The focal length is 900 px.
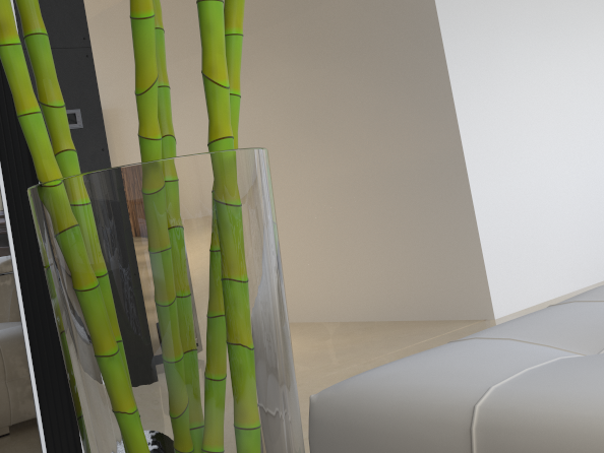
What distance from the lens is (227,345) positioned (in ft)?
2.20

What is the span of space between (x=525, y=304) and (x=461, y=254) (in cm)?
52

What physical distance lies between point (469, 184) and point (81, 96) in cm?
285

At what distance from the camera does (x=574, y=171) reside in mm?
6232

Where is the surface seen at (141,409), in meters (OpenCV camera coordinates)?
(-0.12, 0.13, 0.66)

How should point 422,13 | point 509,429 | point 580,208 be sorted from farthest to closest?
point 580,208, point 422,13, point 509,429

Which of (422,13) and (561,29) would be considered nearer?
(422,13)

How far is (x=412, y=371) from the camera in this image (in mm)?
2007

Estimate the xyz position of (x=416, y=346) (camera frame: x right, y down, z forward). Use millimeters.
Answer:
(612, 646, 5003)

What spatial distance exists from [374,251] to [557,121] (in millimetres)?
1507

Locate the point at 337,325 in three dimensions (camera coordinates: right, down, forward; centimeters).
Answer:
(23, 67, 626)

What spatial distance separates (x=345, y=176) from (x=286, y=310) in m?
5.45

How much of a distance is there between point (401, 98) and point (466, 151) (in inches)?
22.3

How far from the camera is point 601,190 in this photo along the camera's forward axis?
254 inches

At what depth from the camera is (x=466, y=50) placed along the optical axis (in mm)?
5570

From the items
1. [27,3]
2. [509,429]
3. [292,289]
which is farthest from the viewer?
[292,289]

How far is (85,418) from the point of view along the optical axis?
69 cm

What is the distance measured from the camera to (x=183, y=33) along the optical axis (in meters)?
7.22

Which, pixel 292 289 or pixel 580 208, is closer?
pixel 580 208

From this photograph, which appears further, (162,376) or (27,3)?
(27,3)

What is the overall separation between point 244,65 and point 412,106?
1620 mm

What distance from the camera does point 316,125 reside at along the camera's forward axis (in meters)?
6.29

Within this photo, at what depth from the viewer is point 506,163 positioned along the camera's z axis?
5727 mm
